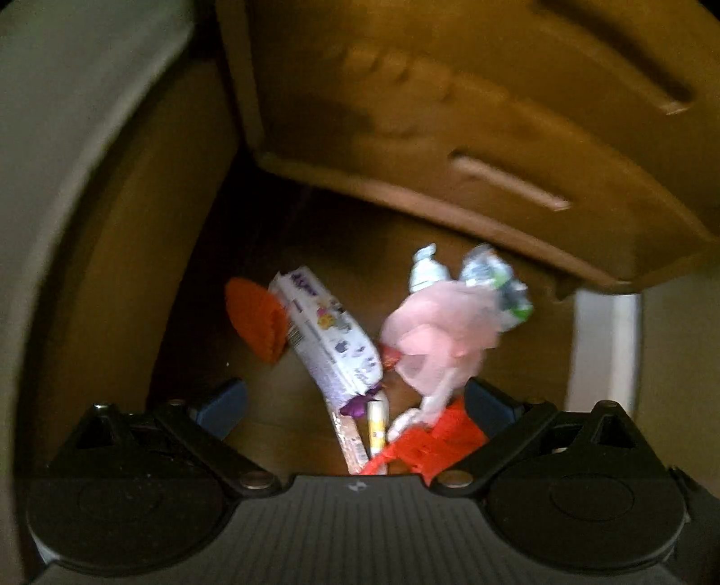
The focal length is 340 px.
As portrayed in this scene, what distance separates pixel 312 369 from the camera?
0.357 metres

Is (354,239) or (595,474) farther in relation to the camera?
(354,239)

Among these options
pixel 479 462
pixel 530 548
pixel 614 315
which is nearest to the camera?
pixel 530 548

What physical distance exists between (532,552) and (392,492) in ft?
0.092

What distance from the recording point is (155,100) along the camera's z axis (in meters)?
0.148

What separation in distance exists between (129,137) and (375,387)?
313 millimetres

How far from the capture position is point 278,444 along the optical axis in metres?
0.351

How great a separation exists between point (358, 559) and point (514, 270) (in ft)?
1.417

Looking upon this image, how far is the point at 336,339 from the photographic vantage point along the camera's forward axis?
0.350 metres

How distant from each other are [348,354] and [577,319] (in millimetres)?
304

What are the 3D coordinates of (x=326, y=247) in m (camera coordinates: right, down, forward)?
(-0.042, -0.064, 0.414)

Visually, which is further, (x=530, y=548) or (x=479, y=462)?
(x=479, y=462)

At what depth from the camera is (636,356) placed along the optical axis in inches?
12.07

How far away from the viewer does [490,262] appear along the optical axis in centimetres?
39.1

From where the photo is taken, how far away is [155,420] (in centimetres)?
7.9

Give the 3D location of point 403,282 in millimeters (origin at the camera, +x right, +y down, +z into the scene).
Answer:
(53, -22, 419)

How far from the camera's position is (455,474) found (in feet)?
0.199

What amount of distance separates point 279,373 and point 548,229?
1.032 ft

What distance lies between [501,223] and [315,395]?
0.264 metres

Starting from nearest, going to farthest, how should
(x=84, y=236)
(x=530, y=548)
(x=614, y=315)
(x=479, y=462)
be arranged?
(x=530, y=548) → (x=479, y=462) → (x=84, y=236) → (x=614, y=315)

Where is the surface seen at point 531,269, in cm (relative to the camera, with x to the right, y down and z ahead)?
(23.0, -4.1, 41.7)

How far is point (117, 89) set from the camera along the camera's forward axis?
115mm
